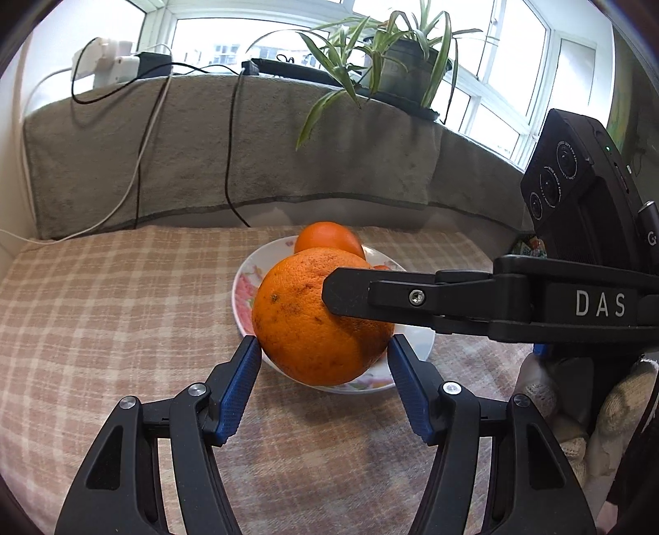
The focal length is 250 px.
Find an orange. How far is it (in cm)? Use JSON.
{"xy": [319, 348], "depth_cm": 9.9}
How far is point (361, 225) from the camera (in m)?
0.411
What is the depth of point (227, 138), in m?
0.257
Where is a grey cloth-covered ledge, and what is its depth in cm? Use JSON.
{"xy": [374, 153], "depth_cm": 32.8}
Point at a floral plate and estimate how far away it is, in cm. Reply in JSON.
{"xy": [376, 380], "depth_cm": 16.3}
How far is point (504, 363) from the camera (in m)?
0.223
